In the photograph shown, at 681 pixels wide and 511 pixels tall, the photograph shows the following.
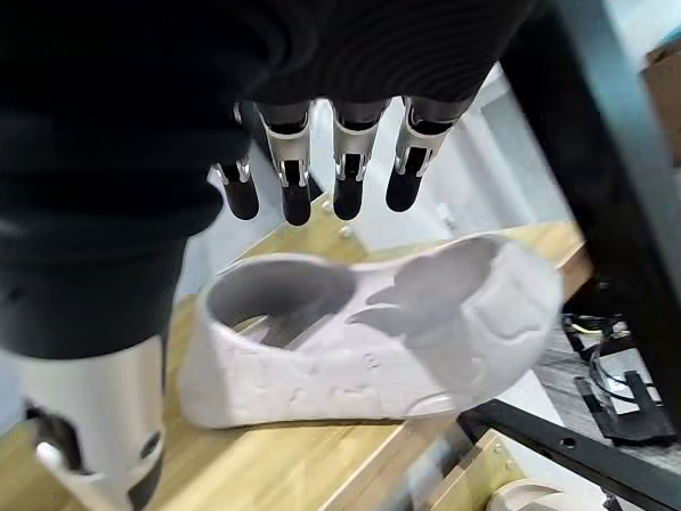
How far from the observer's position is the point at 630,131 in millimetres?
112

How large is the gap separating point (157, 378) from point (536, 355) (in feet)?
0.367

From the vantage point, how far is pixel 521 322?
0.391 feet

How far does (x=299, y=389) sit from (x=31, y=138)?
0.407 feet

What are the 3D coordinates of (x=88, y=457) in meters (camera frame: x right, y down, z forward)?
(-0.047, 0.038, 0.064)

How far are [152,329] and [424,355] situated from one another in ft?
0.301

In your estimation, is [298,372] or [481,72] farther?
[298,372]

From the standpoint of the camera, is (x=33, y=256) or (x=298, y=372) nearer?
(x=33, y=256)

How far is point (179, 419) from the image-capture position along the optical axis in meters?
0.196

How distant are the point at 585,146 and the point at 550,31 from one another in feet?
0.117

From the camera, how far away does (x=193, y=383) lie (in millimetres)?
169

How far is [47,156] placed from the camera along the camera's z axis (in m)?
0.043

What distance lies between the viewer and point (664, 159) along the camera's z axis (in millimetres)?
116

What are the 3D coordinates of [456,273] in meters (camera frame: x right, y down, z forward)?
(0.046, 0.007, 0.145)

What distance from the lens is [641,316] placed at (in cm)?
13.1

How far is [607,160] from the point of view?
0.116 m

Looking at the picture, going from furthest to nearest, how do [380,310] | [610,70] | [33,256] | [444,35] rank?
[380,310] > [610,70] > [444,35] > [33,256]
